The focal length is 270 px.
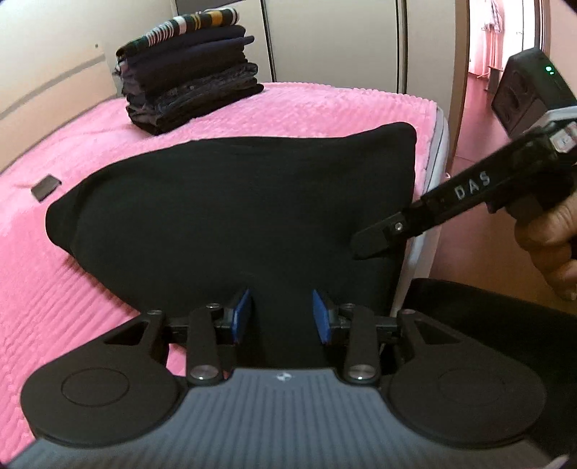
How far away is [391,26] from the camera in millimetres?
1087

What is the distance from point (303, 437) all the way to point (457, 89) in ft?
5.622

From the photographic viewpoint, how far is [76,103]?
1.177 metres

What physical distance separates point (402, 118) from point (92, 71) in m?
1.924

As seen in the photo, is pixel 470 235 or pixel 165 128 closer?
pixel 165 128

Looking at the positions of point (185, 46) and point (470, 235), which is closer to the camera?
point (185, 46)

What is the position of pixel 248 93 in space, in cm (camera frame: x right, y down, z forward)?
(-11.3, -42.4, 69.3)

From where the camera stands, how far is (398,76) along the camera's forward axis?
4.262 ft

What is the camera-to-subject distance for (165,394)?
53mm

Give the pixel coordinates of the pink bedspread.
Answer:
(72, 318)

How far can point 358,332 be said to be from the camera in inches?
3.38

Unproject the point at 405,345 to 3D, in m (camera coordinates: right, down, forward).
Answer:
(0.039, 0.035, 0.078)

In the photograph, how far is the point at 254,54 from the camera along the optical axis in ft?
5.209

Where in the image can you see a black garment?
[234, 202]

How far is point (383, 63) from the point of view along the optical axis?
1286 millimetres

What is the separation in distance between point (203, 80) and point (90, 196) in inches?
20.56

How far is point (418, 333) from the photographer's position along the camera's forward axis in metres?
0.079

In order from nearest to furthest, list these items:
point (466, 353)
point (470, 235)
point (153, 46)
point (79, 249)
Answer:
point (466, 353), point (79, 249), point (153, 46), point (470, 235)

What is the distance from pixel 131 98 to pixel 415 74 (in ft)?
4.855
